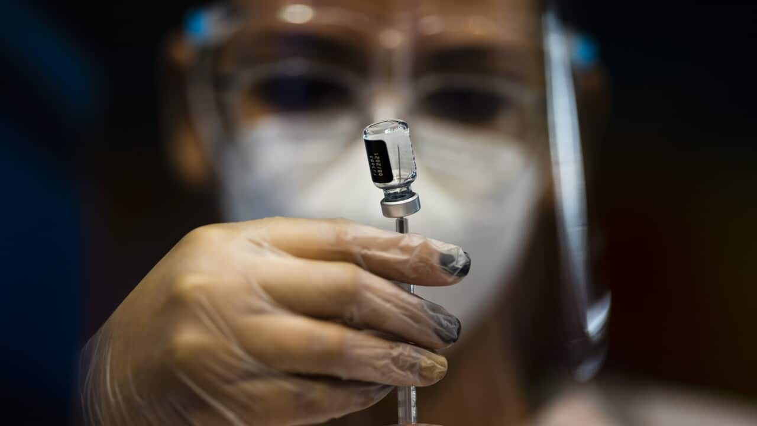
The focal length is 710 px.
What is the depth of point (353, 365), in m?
0.260
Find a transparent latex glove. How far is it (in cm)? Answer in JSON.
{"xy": [272, 326], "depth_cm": 25.7}
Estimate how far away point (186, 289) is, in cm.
25.8
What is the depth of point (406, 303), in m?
0.266
